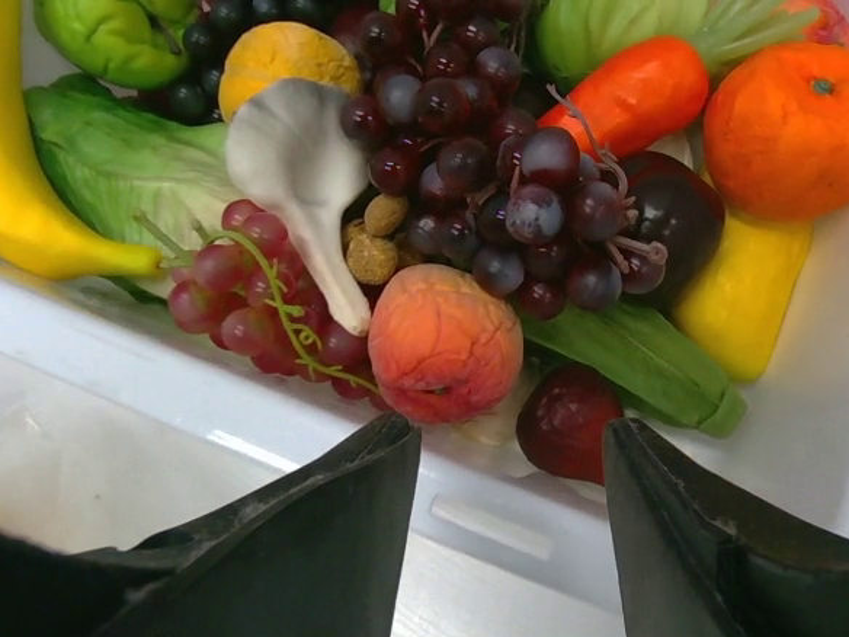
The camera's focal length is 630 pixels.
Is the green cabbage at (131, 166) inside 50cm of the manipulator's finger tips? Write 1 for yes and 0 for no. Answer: 1
